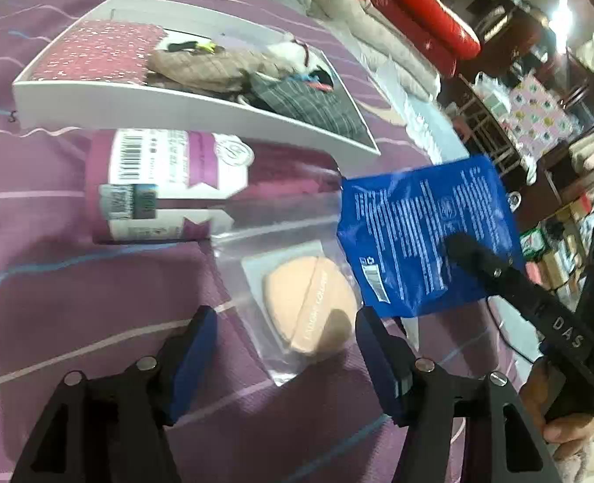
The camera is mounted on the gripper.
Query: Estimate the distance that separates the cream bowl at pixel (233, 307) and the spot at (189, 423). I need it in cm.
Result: I don't see any cream bowl in this image.
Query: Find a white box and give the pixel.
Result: (184, 108)
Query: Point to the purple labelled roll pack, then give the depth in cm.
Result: (157, 187), 9.5 cm
